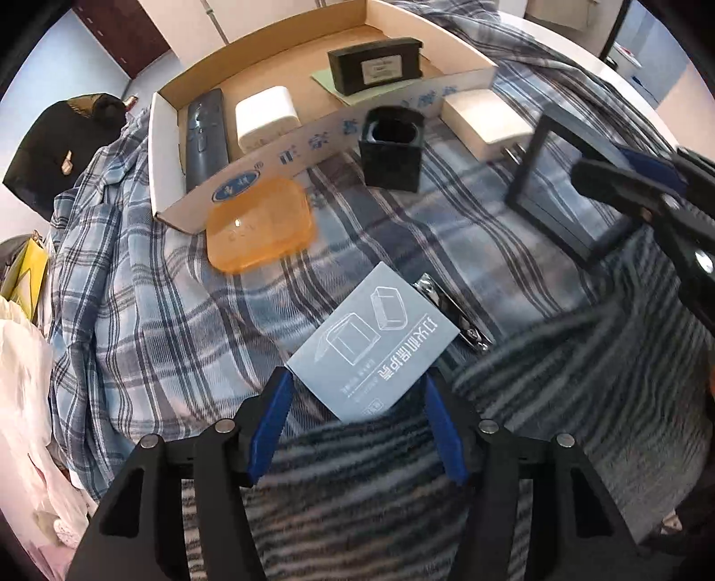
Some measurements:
please estimate depth for the white plug adapter at [484, 120]
Use millimetres.
Answer: Approximately 130 mm.
In this picture, how far from the camera is the pale blue printed card at [375, 339]? Use millimetres.
Answer: 114 mm or so.
is pixel [128, 274] nearer to camera compared to the white charger at [265, 116]
Answer: no
How far is pixel [237, 207] from where the picture was taken? Use millimetres.
Answer: That's 140 mm.
Along the optical axis, what's the offset from the black square cup at [393, 148] to the shallow cardboard box at [165, 133]? Use millimetres.
Answer: 38 mm, approximately.
Pick the nearer of the dark remote at [206, 133] and the orange translucent case at [259, 223].
Answer: The orange translucent case sits closer.
